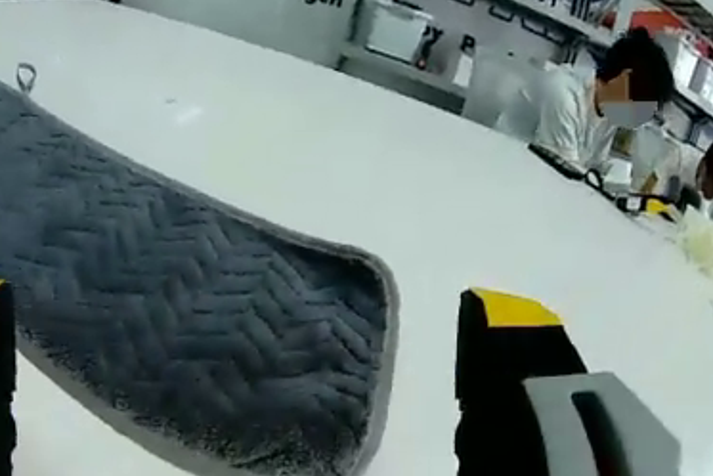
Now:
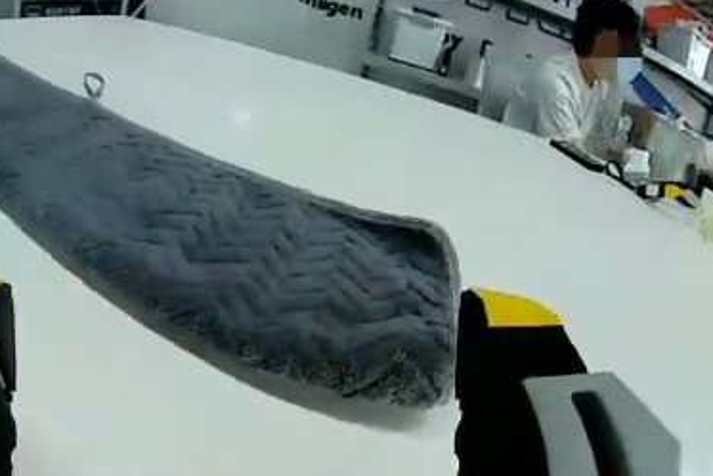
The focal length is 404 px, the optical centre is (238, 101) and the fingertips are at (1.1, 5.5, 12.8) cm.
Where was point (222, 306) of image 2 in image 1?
[103, 348]
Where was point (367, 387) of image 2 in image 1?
[253, 462]
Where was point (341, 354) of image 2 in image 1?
[225, 422]
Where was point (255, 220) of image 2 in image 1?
[167, 241]
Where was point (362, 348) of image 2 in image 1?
[250, 417]
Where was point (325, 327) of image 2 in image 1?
[216, 384]
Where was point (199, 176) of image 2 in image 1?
[116, 185]
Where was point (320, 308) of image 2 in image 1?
[218, 356]
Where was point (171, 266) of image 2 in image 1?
[58, 294]
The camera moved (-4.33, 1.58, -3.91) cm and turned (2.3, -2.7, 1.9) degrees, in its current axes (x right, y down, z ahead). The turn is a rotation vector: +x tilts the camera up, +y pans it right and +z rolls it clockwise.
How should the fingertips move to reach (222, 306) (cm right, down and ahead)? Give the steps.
In image 1: (103, 348)
Lens distortion: too large to triangulate
Estimated depth: about 19.7 cm
Right of the camera: about -0.9 cm
Down from the camera: about 11.0 cm
Offset = (right, down, depth) - fingertips = (-0.9, 11.0, 19.7) - (1.1, 5.5, 12.8) = (-2.0, 5.5, 6.9) cm
Between the fingers? no
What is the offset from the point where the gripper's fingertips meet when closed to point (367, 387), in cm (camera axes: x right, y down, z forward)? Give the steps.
In image 1: (253, 462)
Lens distortion: too large to triangulate
Estimated depth: about 15.3 cm
Right of the camera: about 6.3 cm
Down from the camera: about 13.9 cm
Offset = (right, down, depth) - fingertips = (6.3, 13.9, 15.3) - (1.1, 5.5, 12.8) = (5.2, 8.4, 2.5) cm
Between the fingers? no
